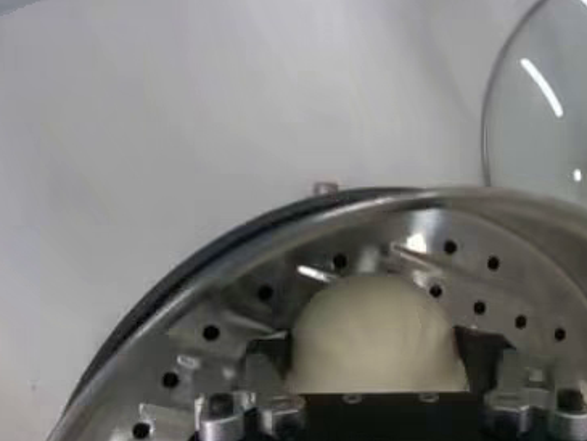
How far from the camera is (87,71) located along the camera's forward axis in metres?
0.363

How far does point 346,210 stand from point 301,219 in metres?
0.014

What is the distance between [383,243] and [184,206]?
17.8 cm

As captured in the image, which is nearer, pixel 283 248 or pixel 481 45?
pixel 283 248

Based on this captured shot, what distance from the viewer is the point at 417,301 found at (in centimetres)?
22.7

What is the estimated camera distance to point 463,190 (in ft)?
0.552

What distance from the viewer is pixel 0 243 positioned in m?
0.355

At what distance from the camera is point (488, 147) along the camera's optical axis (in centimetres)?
40.8

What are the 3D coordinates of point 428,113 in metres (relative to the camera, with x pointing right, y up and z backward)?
(0.105, 0.083, -0.401)

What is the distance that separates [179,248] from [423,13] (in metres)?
0.253

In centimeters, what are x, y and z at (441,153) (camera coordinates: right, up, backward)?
(11.6, 5.2, -40.3)

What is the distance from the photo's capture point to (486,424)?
5.76 inches

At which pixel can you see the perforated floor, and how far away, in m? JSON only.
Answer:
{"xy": [238, 327], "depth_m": 0.230}

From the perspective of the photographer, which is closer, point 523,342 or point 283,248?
point 283,248

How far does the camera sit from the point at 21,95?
0.356 metres

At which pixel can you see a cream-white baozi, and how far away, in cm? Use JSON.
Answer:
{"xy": [373, 333], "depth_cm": 22.1}

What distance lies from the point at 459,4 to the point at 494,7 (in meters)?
0.031

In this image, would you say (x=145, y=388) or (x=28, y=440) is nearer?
(x=145, y=388)

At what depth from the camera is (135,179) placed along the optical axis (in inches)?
14.50
